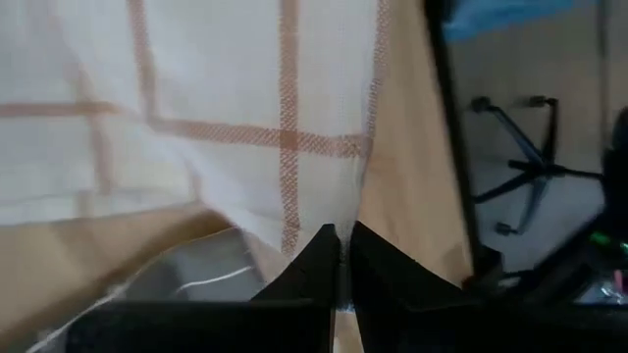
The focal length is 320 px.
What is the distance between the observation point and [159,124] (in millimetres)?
171

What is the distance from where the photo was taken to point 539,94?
5.043 feet

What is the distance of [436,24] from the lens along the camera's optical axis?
245 millimetres

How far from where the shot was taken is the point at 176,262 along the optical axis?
175 mm

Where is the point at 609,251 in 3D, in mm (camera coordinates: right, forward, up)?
(393, 421, -97)

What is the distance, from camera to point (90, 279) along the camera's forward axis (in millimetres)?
176

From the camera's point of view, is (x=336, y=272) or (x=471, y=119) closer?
(x=336, y=272)

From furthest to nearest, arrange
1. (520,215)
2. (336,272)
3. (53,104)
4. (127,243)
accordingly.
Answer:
(520,215) → (127,243) → (53,104) → (336,272)

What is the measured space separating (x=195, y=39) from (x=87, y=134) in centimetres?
7.3

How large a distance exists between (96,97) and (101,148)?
2.6 cm

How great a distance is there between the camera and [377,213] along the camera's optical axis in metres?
0.257

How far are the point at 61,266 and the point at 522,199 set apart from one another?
1.894m

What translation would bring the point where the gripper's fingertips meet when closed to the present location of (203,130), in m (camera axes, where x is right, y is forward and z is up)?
(-0.072, 0.065, 0.046)

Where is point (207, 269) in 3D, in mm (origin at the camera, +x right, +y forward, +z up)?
(-60, 176, -50)

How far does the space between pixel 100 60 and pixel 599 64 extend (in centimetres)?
232.4

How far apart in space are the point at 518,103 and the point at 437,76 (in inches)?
59.72

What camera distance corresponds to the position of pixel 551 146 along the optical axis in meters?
1.566

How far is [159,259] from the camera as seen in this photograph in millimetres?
178

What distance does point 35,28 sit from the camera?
0.143m

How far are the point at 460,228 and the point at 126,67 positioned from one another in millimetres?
298

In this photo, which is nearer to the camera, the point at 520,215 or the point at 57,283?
the point at 57,283

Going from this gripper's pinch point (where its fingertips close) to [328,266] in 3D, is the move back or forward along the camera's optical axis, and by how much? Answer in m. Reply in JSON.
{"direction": "back", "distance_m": 0.039}

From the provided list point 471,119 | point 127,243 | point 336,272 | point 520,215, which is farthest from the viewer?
point 520,215

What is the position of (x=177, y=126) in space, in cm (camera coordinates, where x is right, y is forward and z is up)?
(-7.6, 17.3, 2.9)

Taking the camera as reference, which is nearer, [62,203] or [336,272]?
[336,272]

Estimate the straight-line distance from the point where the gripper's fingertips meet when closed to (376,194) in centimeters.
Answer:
14.8

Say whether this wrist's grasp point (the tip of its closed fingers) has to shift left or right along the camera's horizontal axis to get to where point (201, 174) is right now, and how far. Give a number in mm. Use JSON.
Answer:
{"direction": "left", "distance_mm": 76}
